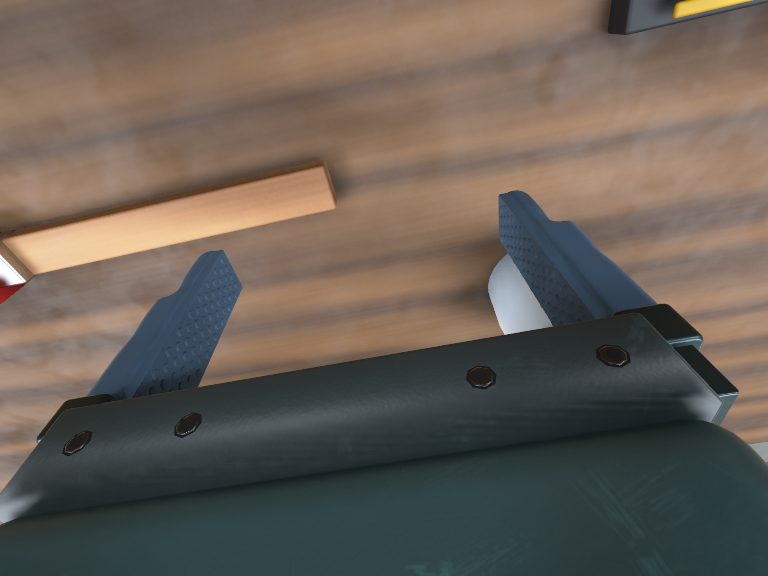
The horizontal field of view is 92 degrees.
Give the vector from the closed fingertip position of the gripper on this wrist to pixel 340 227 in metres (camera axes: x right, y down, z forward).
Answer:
(-0.021, -0.023, 0.101)

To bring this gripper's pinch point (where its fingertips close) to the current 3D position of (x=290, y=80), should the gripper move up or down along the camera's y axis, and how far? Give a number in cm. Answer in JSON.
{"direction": "up", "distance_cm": 9.4}

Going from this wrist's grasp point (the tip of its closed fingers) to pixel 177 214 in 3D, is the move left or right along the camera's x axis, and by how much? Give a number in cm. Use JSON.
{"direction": "left", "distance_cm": 11.8}

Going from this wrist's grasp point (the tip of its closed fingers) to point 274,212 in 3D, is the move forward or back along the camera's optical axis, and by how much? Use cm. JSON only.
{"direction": "forward", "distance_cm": 7.8}

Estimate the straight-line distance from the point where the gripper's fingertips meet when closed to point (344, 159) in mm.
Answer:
97

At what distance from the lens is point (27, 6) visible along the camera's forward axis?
0.577ft

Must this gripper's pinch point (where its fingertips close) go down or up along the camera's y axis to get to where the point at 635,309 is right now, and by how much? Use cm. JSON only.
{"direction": "down", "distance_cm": 2.3}

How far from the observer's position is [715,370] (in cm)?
6.7

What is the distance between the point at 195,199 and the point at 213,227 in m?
0.02

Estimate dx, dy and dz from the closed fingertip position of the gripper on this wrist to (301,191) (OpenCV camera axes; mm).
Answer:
(-41, -40, 70)

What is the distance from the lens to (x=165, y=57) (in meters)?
0.19

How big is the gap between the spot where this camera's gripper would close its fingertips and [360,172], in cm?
9.6

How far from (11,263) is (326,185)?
0.21 m

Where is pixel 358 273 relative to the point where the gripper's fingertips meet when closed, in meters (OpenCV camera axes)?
(-0.010, 0.007, 0.124)

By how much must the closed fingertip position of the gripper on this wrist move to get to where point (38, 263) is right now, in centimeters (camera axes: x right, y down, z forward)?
(-21.8, 0.2, 9.1)

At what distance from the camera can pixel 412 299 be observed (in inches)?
11.54

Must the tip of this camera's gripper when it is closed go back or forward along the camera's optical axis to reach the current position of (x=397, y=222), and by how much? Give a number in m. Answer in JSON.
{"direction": "forward", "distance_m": 0.101}

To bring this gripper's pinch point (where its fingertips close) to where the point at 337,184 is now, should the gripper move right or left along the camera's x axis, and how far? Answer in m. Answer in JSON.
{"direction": "left", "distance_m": 0.021}

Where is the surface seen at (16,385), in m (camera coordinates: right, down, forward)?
(-0.329, 0.087, 0.330)
